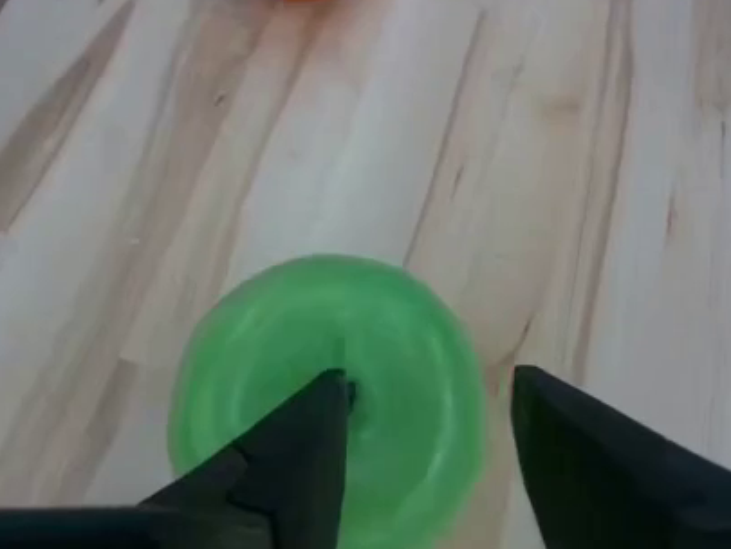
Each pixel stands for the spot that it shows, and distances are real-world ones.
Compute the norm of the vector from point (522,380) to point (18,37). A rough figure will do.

About 21 cm.

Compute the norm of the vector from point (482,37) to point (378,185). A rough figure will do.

About 9 cm.

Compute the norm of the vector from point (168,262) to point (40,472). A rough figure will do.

About 7 cm.

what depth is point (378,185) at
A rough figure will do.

About 22 cm.

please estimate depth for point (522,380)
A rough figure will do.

About 10 cm.

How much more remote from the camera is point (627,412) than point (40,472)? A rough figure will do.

About 3 cm.

